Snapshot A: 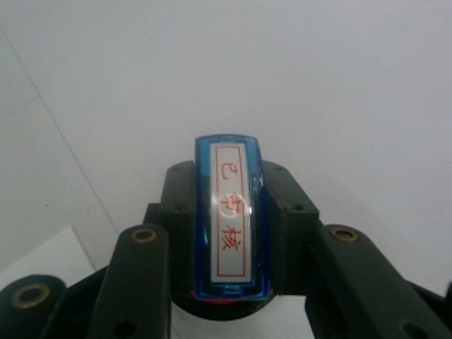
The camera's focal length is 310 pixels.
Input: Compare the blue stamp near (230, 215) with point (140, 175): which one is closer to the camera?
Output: The blue stamp near (230, 215)
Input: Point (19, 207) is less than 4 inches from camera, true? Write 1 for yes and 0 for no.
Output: 0
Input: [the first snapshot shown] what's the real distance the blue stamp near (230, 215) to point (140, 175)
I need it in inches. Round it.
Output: 4 inches
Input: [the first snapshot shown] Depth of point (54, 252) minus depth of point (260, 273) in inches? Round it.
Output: 3 inches
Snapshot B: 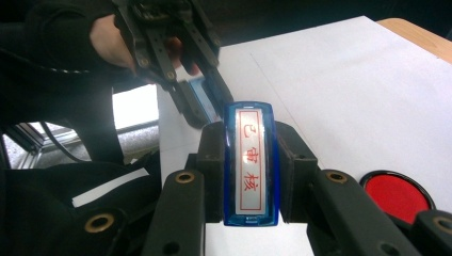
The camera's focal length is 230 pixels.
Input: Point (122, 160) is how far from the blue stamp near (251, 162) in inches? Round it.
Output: 20 inches
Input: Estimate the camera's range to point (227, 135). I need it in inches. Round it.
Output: 4 inches
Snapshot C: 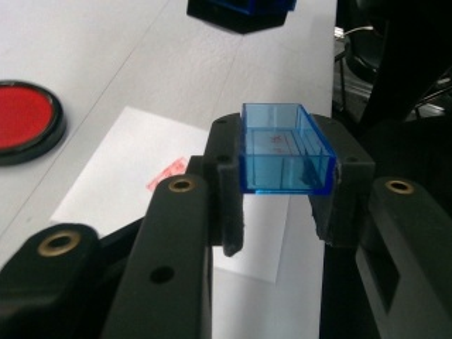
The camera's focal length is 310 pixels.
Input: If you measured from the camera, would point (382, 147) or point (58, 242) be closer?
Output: Point (58, 242)
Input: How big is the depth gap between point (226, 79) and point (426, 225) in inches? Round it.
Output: 9 inches
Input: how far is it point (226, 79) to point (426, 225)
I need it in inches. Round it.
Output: 10 inches
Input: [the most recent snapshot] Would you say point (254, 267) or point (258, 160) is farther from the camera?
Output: Point (254, 267)
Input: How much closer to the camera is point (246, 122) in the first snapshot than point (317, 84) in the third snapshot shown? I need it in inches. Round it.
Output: 5 inches
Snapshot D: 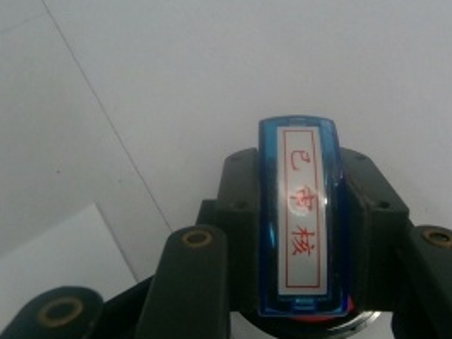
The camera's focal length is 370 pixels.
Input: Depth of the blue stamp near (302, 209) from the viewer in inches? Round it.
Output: 3 inches
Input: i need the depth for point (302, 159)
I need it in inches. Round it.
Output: 4 inches
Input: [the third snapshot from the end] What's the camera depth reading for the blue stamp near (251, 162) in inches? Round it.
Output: 3 inches
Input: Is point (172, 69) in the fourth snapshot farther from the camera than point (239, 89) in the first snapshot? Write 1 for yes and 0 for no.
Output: 0
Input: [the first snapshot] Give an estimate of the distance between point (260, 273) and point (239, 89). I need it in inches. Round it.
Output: 5 inches
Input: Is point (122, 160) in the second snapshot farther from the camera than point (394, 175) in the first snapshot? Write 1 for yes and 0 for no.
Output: 1
